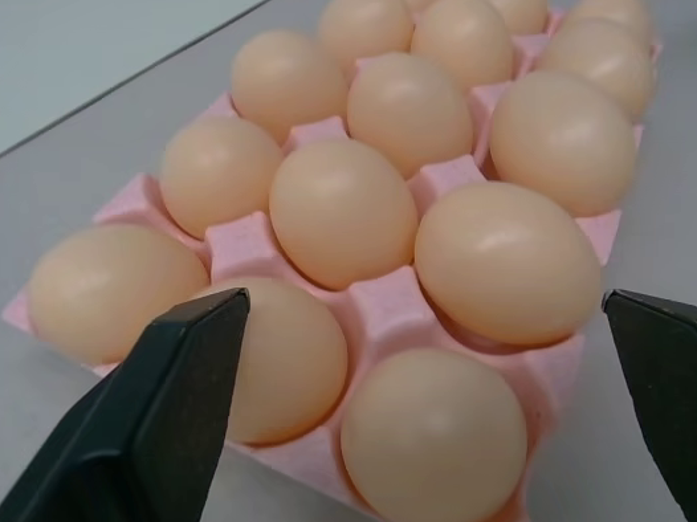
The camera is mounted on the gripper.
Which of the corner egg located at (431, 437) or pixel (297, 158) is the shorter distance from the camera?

Should be the corner egg located at (431, 437).

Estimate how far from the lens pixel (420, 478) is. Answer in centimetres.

About 9.4 cm.

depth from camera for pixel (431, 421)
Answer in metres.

About 0.097 m from the camera.

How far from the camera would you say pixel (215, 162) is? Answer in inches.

Approximately 5.6 in.

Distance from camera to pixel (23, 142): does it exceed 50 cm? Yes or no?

No.

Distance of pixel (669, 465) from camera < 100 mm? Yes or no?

Yes.

